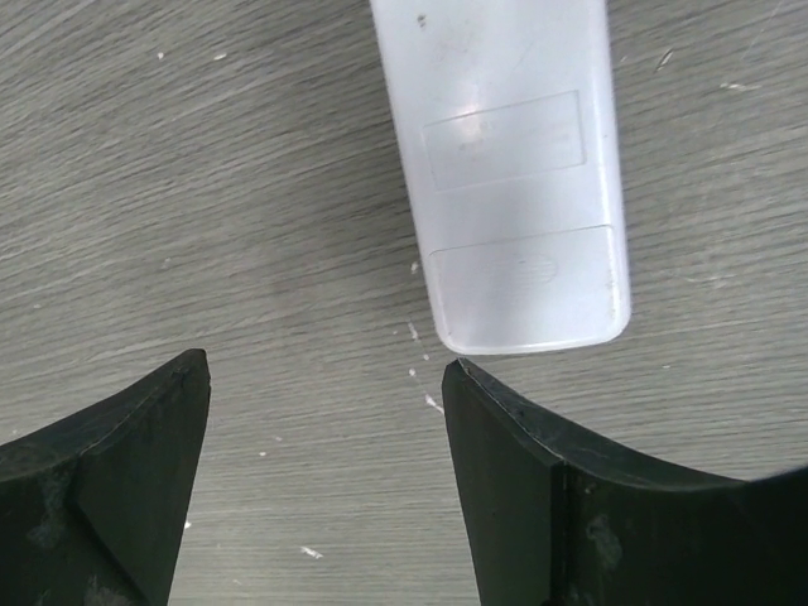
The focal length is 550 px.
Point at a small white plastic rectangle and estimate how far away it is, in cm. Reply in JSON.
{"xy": [499, 63], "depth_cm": 13.3}
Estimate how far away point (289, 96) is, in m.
0.171
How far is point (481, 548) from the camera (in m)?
0.112
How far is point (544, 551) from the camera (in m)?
0.079
